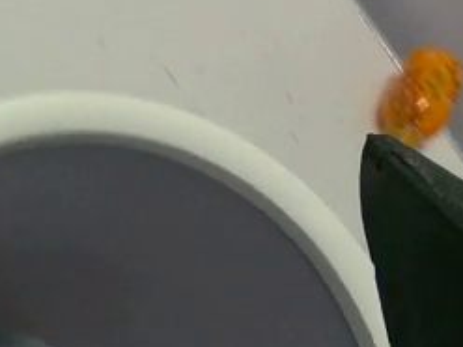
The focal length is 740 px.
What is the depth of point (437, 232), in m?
0.101
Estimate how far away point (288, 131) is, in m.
0.695
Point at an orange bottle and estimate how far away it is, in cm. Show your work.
Position in the image: (420, 97)
Edges: (390, 80), (450, 110)
Apparent span = √((450 - 390)² + (110 - 80)²) = 67 px
Physical span ≈ 6.8 cm
Depth = focal length · physical span / apparent span = 740 · 6.8 / 67 = 75.1 cm
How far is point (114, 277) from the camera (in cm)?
39.2
